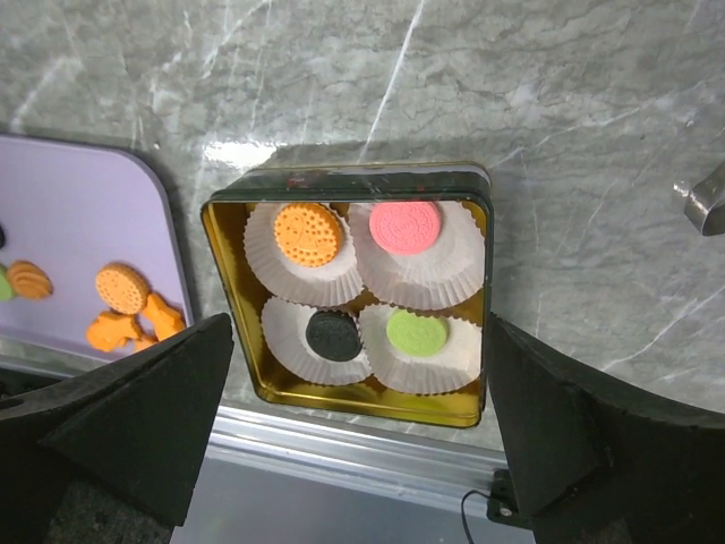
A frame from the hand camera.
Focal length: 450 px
- If the black cookie at (331, 334)'s image x-coordinate (increasing rightward) were mistakenly reported using the white paper cup at (451, 368)'s, would the value be too small or too large?
- too large
- If the black cookie at (331, 334) were knocked directly away from the white paper cup at (451, 368), would it slide toward the right or left edge of the picture?
- left
